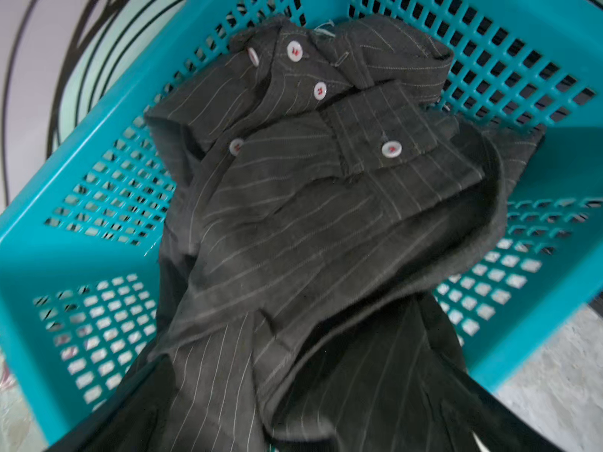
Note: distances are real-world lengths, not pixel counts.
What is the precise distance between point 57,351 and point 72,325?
0.062ft

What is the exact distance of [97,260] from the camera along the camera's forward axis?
218 millimetres

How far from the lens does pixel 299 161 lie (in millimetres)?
157

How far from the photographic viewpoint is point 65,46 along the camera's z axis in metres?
0.140

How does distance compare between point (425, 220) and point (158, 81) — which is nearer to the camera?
point (425, 220)

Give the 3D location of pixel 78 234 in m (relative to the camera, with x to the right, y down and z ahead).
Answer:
(-0.180, 0.006, 0.202)

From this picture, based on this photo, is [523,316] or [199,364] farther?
[199,364]

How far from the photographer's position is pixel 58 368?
16.0cm

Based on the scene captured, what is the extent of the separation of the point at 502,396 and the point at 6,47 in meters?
0.381

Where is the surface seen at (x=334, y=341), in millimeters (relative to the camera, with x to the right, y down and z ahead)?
(19, 62, 147)

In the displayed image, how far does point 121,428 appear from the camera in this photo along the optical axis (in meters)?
0.067

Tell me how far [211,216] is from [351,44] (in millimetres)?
139

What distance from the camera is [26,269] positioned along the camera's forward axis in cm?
18.2

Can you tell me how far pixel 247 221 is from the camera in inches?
6.09

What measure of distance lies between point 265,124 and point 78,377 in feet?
0.651

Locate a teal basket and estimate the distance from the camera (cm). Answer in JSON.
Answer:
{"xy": [43, 250], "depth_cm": 18.8}

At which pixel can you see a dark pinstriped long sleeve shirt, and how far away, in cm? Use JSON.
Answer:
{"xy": [317, 215], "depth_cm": 14.9}

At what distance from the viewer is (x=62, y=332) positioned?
6.84 inches

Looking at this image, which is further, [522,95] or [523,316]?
[522,95]
